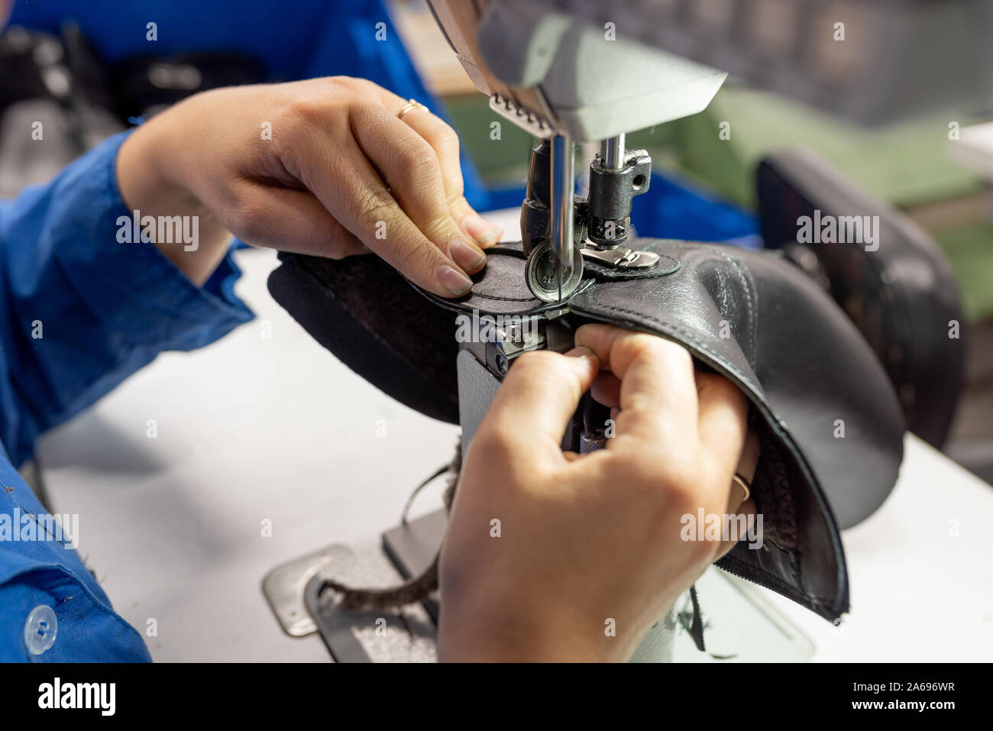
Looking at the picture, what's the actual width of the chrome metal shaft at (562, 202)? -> 8 mm.
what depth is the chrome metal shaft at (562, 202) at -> 412 mm.
